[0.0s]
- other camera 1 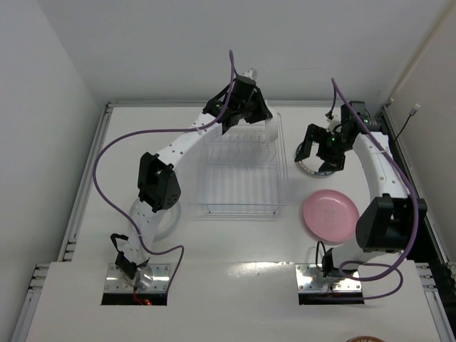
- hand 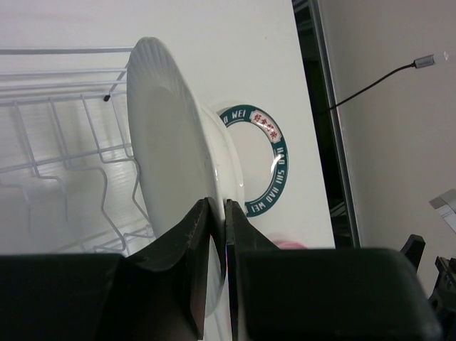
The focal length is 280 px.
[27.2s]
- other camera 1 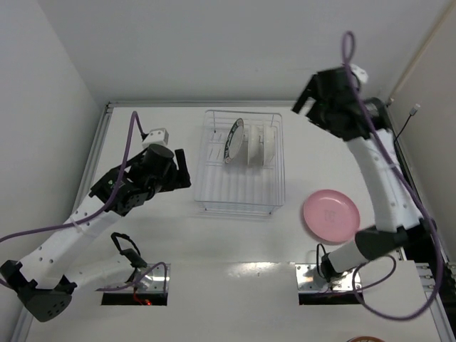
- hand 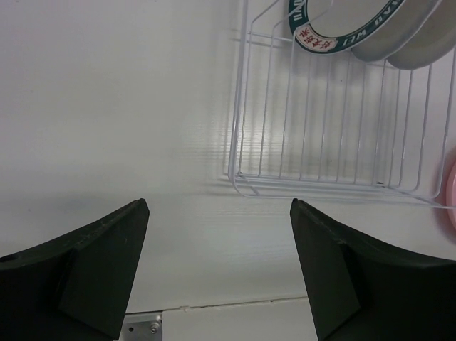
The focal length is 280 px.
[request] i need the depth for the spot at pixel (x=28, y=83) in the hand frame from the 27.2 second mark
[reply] 34.2cm.
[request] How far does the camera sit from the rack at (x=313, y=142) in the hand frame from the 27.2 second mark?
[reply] 42.4cm.
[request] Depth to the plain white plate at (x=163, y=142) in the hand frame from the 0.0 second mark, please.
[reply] 23.0cm.
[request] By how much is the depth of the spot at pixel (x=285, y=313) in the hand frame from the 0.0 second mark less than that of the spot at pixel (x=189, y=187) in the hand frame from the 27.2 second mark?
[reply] 35.7cm.
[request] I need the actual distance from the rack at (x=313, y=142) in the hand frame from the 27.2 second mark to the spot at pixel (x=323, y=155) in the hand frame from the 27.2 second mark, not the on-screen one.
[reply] 2.6cm.
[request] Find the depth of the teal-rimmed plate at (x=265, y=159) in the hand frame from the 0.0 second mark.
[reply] 48.1cm.
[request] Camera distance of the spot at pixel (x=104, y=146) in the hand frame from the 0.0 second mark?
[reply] 32.6cm.
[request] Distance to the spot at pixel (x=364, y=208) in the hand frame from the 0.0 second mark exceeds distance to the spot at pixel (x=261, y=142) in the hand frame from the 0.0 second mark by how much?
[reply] 30.6cm.
